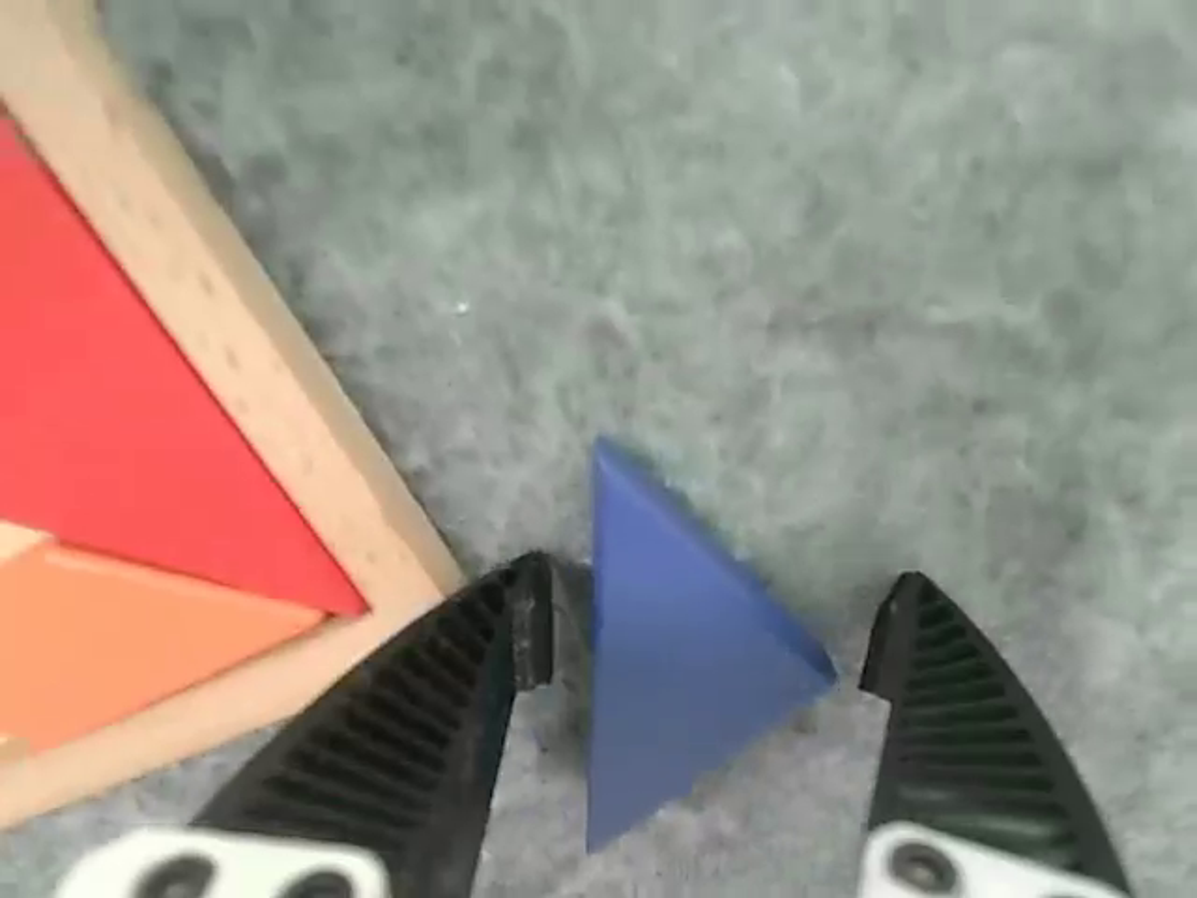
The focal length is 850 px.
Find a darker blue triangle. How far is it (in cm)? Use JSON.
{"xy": [683, 646], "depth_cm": 12.1}
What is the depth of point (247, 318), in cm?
10.2
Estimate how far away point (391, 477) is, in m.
0.117
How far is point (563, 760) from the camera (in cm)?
14.2
